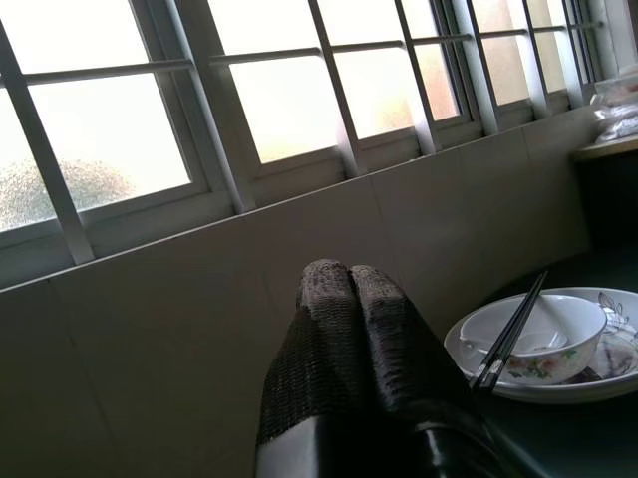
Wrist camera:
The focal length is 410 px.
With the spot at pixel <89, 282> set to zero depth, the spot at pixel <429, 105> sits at thirty-four centimetres.
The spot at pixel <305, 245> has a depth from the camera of forty-six centimetres.
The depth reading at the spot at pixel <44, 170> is thirty-eight centimetres.
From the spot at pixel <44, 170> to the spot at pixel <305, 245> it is twenty-six centimetres.
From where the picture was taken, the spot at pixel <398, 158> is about sixty-six centimetres away.
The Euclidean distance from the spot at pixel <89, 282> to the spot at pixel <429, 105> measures fifty-eight centimetres.
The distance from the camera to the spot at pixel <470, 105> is seventy-nine centimetres.
